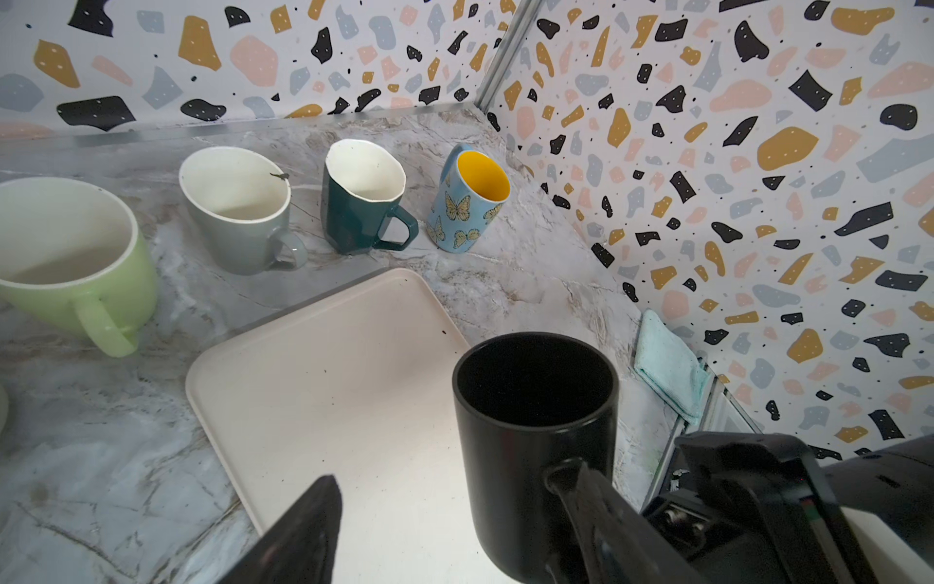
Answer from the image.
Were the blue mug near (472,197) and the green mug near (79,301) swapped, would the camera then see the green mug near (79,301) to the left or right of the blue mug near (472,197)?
Right.
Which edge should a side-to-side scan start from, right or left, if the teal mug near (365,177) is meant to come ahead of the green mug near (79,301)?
Right.
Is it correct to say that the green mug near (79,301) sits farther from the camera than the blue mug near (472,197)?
No.
